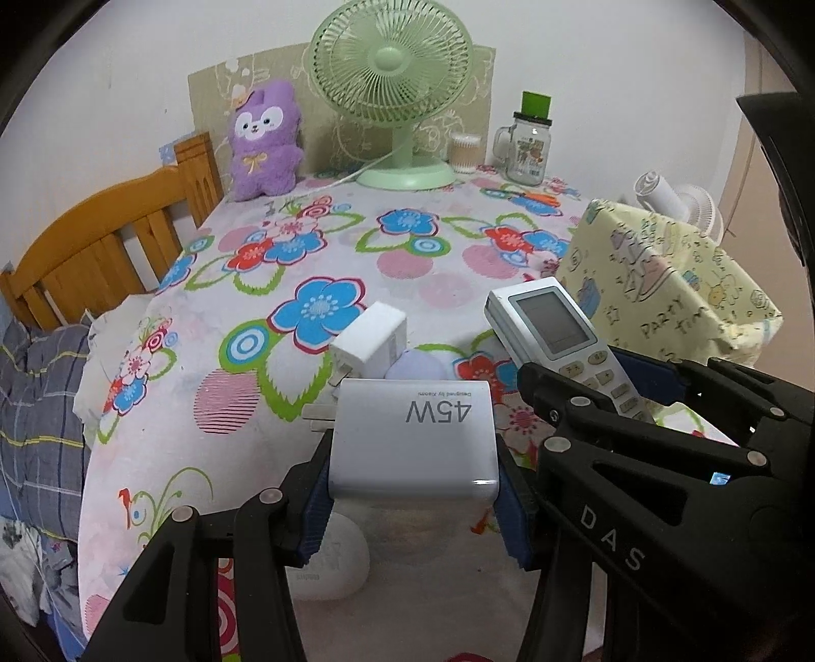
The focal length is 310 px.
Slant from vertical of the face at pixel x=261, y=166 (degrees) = 12
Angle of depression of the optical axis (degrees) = 45
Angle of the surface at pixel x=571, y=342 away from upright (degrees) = 81
